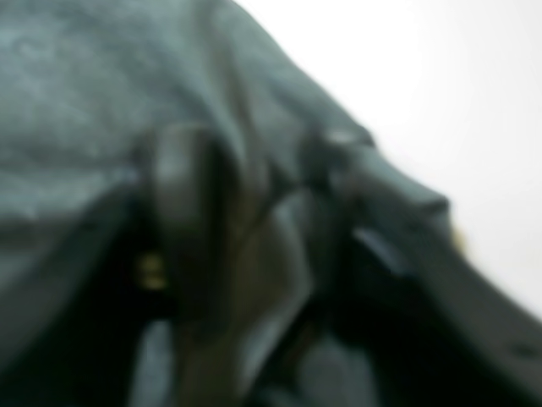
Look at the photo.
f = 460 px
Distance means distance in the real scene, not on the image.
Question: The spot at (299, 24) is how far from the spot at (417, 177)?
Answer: Estimated: 5.1 cm.

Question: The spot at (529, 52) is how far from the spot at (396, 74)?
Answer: Estimated: 3.3 cm.

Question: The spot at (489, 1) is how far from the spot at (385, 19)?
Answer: Estimated: 2.7 cm.

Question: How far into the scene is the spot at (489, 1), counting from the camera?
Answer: Somewhere near 12.0 cm.

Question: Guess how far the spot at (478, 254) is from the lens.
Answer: 11.1 cm, roughly.

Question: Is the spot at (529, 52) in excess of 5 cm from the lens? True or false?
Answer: true

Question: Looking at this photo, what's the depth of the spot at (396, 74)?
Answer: Roughly 12.0 cm from the viewpoint.

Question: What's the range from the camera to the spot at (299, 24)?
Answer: Close to 12.4 cm.

